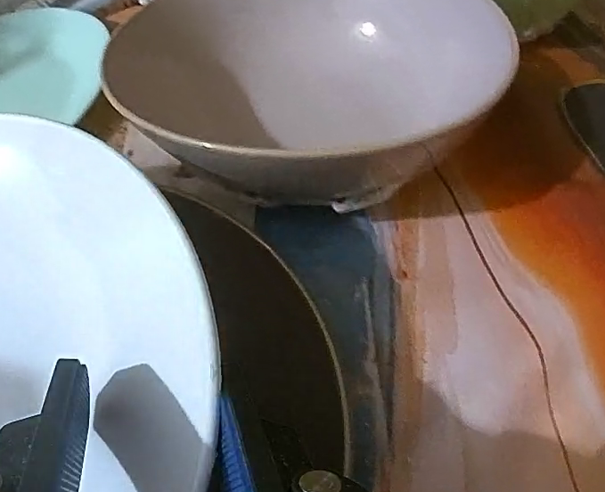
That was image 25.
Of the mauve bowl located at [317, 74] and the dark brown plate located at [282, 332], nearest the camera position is the dark brown plate.
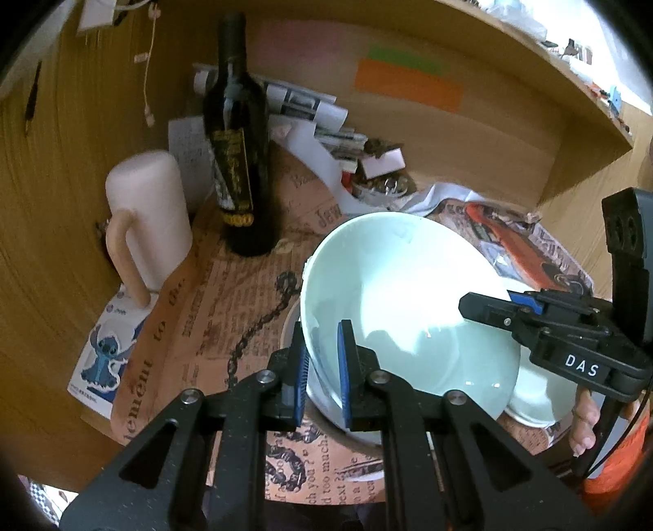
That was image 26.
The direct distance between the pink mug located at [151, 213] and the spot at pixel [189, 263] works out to 8.2 centimetres.
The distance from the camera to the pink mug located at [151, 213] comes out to 18.3 centimetres.
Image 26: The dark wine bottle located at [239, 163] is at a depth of 23.0 centimetres.
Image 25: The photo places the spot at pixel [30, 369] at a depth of 13.3 centimetres.
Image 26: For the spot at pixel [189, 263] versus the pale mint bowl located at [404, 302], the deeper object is the spot at pixel [189, 263].
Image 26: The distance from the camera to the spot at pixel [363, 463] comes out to 14.3 centimetres.
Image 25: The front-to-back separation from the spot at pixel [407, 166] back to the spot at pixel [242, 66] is 9.0 centimetres.
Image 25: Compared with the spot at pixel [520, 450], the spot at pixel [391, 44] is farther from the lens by 10.0 centimetres.
